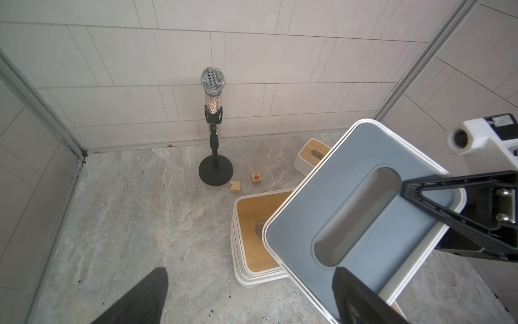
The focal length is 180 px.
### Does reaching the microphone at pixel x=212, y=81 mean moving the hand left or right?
left

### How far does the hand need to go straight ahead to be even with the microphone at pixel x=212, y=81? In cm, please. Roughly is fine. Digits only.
35

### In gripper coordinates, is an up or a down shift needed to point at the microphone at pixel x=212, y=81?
up

